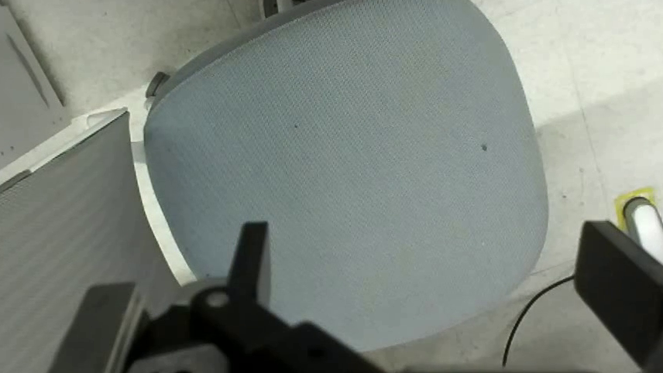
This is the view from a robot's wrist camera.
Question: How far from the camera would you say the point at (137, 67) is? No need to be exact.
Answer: Looks like 47 in.

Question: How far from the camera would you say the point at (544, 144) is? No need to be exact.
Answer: Looks like 50 in.

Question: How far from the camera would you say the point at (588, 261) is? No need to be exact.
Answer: Looks like 6 in.

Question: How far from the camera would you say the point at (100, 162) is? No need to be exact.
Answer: Looks like 20 in.

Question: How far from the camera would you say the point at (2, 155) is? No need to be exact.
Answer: Looks like 37 in.

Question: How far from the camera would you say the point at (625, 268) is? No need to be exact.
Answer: Looks like 5 in.

